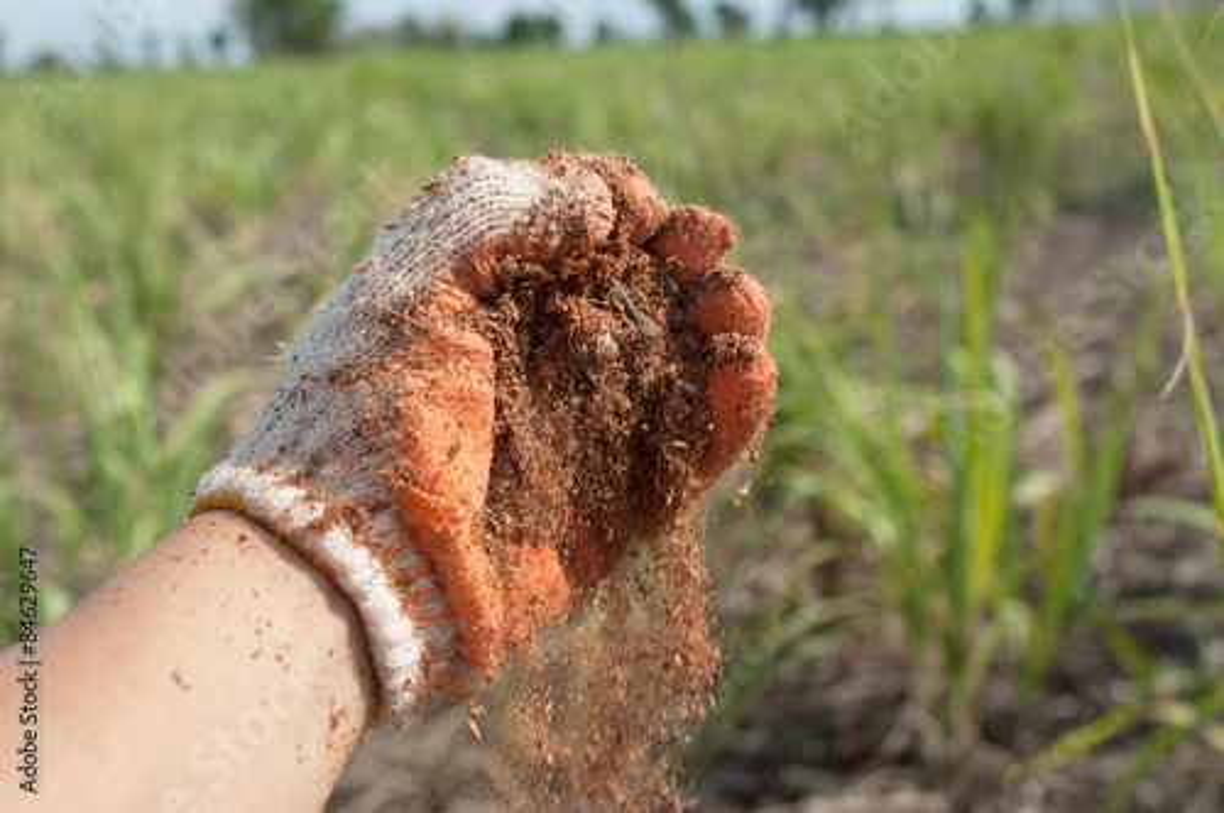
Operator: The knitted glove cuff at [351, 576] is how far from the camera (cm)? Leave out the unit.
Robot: 33.4
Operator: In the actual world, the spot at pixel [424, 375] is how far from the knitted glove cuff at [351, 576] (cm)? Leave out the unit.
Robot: 5.3
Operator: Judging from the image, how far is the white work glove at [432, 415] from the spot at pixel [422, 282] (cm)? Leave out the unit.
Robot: 3.6
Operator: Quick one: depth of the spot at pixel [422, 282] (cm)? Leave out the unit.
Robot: 36.2
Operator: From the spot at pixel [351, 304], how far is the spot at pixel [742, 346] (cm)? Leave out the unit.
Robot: 10.5
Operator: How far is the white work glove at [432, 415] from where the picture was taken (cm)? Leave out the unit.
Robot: 34.9
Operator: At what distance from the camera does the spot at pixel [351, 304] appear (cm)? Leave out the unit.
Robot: 36.6
